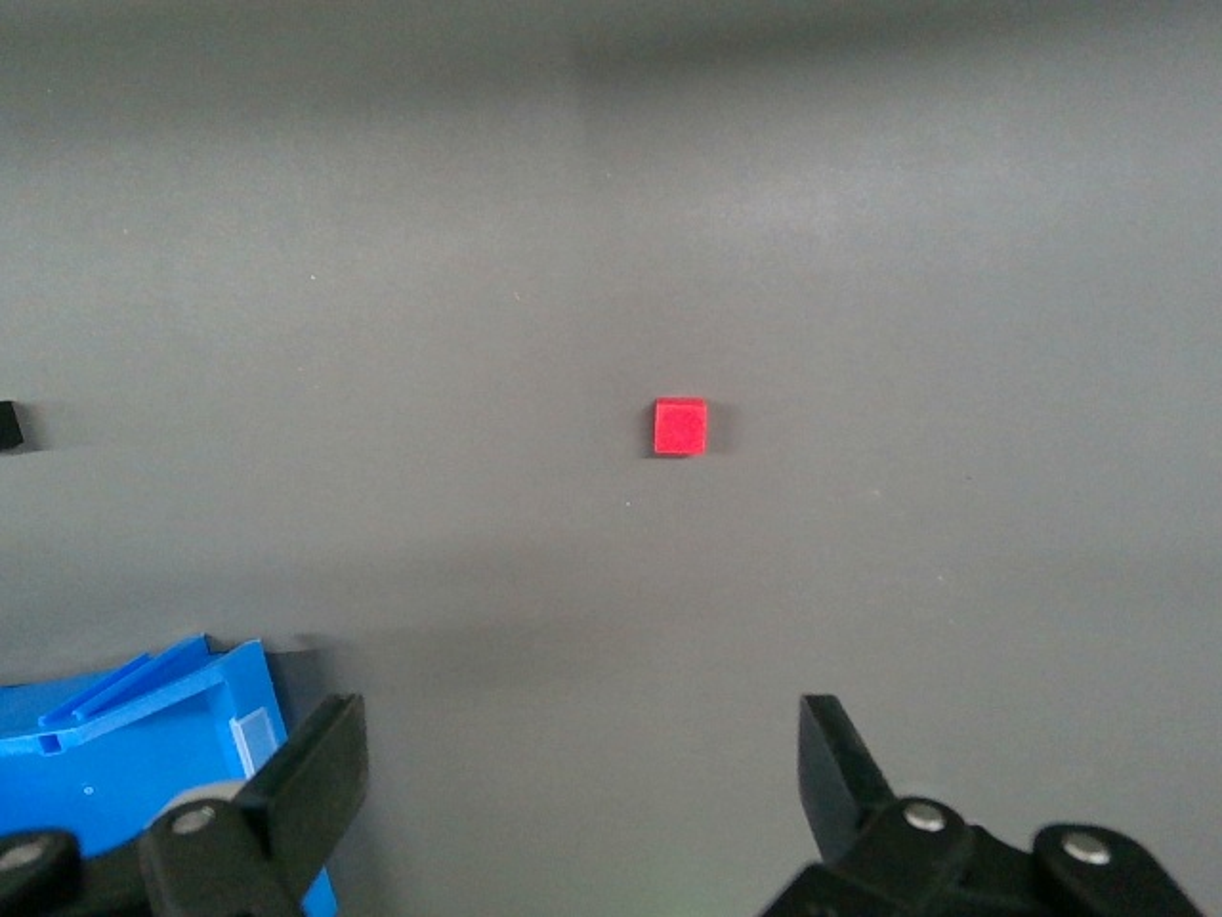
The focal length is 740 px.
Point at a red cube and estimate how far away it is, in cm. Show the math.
Pixel: (680, 419)
Edge pixels: (679, 398), (679, 455)
Size in pixels = 455 − 398 = 57 px
Real size ≈ 4.2 cm
Distance from the camera = focal length × real size ÷ size in pixels = 740 × 4.2 ÷ 57 = 54.5 cm
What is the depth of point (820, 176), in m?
0.53
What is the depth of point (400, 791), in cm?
63.2
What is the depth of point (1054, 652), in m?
0.58
